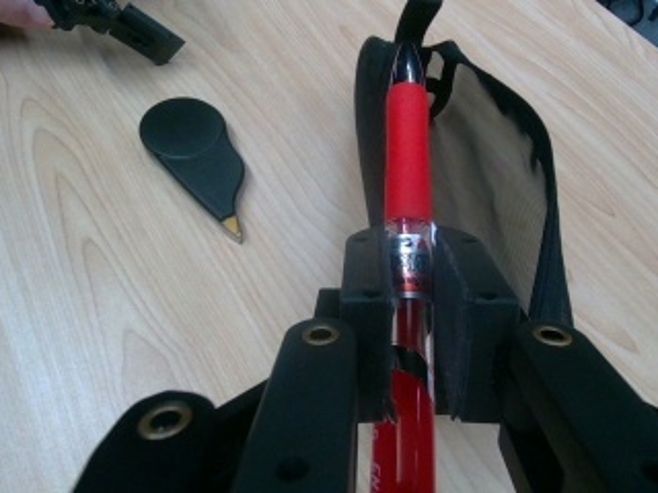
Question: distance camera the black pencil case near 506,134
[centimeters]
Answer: I'd estimate 22.7 cm.

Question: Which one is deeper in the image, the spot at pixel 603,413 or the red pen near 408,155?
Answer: The red pen near 408,155 is further.

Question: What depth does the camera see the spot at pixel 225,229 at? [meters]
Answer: It's 0.256 m away.

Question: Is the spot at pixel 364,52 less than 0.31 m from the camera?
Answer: yes

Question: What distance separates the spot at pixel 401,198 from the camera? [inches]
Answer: Somewhere near 4.7 in.

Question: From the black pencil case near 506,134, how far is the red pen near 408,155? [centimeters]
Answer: Roughly 12.2 cm in a straight line.

